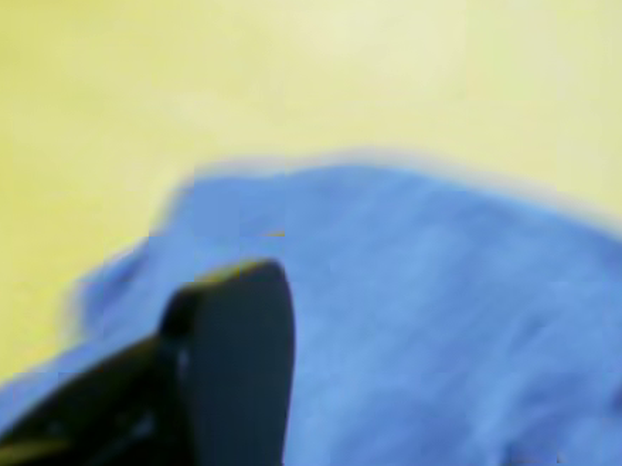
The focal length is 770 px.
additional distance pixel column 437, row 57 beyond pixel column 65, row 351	9 centimeters
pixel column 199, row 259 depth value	26 centimeters
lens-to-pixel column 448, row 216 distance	28 centimeters
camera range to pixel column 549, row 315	26 centimeters
